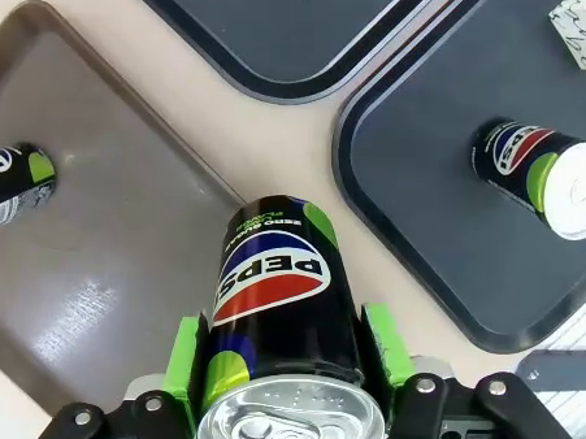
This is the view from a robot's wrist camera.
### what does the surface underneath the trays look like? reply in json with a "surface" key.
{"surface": "pale cream, smooth, flat surface"}

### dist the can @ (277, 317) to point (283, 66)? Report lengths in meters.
0.221

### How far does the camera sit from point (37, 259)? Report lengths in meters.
0.351

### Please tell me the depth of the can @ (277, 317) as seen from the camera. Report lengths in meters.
0.129

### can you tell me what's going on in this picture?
a gripper with bright green fingertips is holding a black pepsi can above a pale surface with several trays, and more cans are lying on the trays.

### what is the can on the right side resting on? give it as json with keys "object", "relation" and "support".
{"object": "can on the right", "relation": "on", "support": "dark grey tray"}

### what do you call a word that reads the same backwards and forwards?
it's called a palindrome.

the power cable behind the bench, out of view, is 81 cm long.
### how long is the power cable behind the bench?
81 cm

